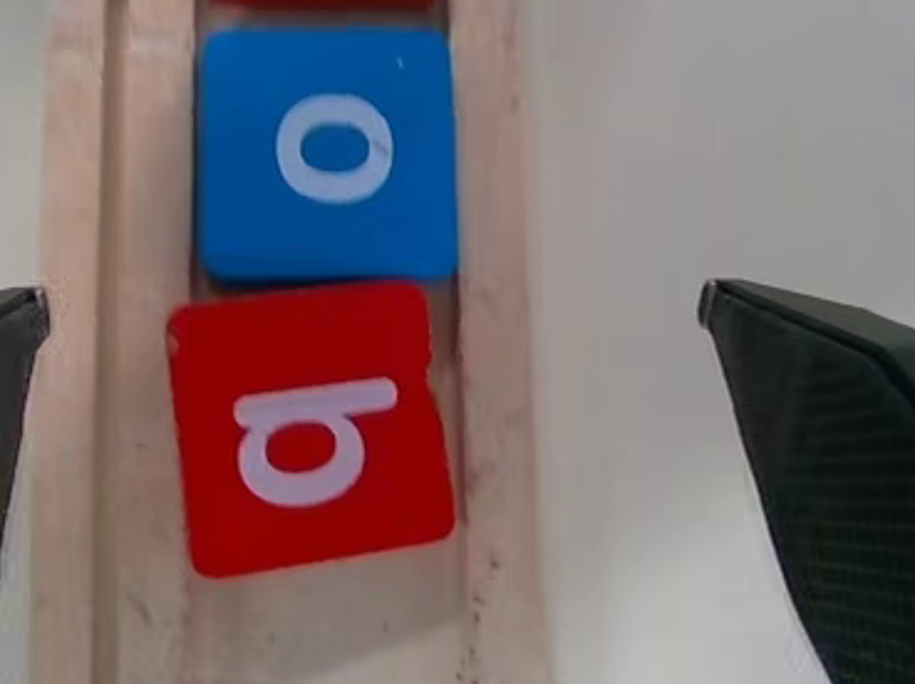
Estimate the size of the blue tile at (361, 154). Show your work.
Physical span ≈ 3.0 cm
Endpoints: (199, 154), (455, 154)
Apparent span = 455 - 199 = 256 px
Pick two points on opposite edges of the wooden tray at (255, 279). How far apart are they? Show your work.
Physical span ≈ 6.2 cm
Endpoints: (44, 281), (523, 278)
Apparent span = sqrt((523 - 44)^2 + (281 - 278)^2) = 479 px
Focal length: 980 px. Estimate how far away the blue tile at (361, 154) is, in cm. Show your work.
Distance from the camera = focal length * physical span / apparent span = 980 * 3.0 / 256 = 11.5 cm
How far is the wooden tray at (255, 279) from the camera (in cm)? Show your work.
Distance from the camera = focal length * physical span / apparent span = 980 * 6.2 / 479 = 12.7 cm
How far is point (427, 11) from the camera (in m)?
0.133
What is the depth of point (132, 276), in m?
0.124
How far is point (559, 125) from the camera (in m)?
0.133
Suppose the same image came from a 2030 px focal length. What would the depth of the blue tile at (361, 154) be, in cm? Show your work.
Distance from the camera = focal length * physical span / apparent span = 2030 * 3.0 / 256 = 23.8 cm
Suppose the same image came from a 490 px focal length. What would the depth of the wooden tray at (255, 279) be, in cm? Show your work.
Distance from the camera = focal length * physical span / apparent span = 490 * 6.2 / 479 = 6.3 cm
